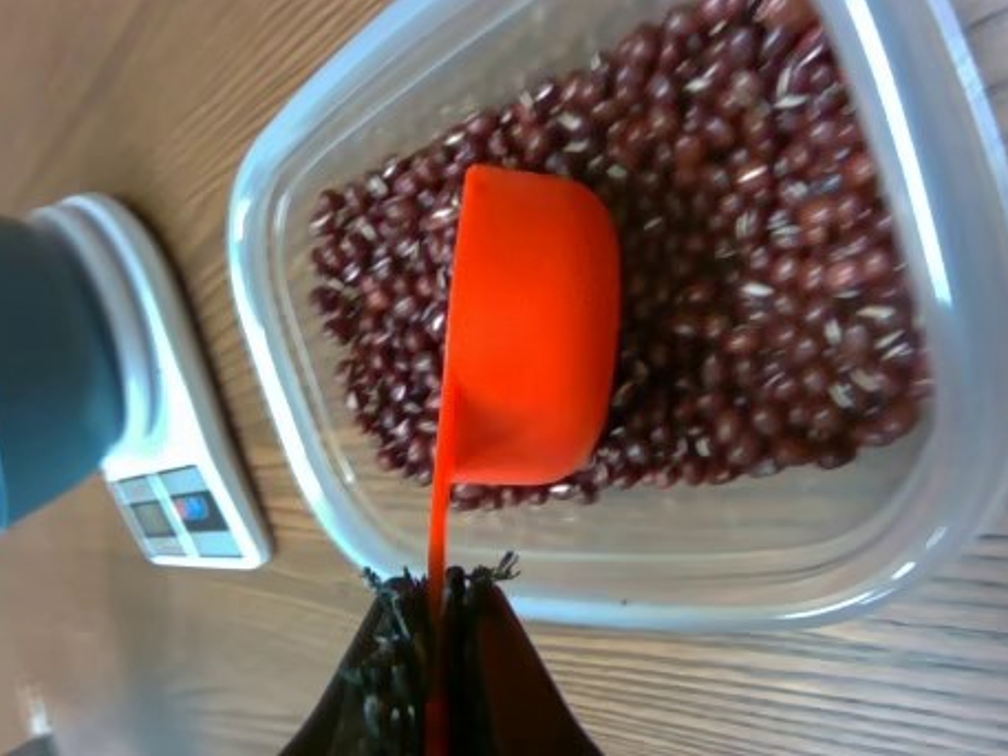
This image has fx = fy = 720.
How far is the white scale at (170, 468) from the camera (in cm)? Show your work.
Actual span: about 21.4 cm
Opposite edges: (75, 198), (208, 567)
Apparent span = sqrt((208 - 75)^2 + (567 - 198)^2) = 392 px
Distance = focal length * actual span / apparent span = 720 * 21.4 / 392 = 39.3 cm
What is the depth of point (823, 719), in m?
0.184
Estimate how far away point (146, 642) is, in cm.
57.3
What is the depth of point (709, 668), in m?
0.205
